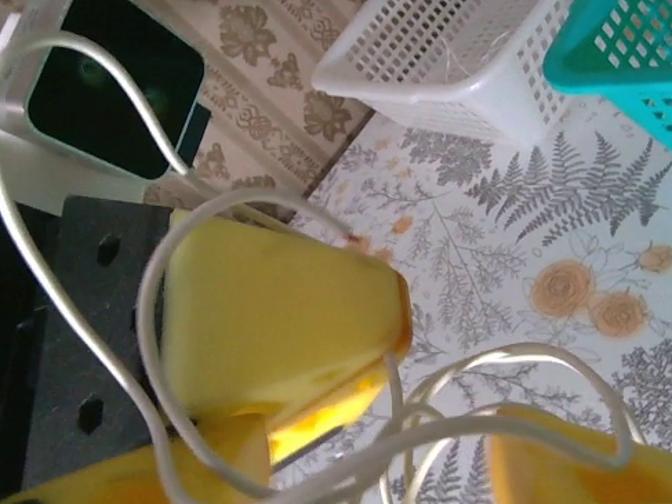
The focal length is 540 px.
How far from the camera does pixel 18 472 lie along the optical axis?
10.7cm

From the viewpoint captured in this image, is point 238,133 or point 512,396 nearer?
point 512,396

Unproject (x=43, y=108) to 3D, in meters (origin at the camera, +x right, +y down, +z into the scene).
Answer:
(-0.068, -0.033, 0.128)

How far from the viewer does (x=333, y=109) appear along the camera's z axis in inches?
27.06

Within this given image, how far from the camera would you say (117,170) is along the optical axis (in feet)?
0.478

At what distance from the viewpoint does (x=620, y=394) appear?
0.269 meters

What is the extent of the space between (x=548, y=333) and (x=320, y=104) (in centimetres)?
45.6

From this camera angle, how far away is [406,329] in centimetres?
9.1

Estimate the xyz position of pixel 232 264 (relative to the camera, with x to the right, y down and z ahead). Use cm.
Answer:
(-1.6, 0.2, 8.7)

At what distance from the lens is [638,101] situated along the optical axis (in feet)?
0.869

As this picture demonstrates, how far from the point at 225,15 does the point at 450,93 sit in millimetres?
365

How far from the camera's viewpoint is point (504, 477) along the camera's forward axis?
3.70 inches

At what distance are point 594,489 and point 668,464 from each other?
0.041 ft

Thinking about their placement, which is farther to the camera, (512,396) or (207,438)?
(512,396)

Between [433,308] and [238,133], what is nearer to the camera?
[433,308]

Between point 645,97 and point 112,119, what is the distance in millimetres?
248

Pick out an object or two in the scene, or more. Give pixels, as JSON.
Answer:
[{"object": "thin whitish cord", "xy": [533, 352]}]

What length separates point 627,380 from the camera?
0.270 m
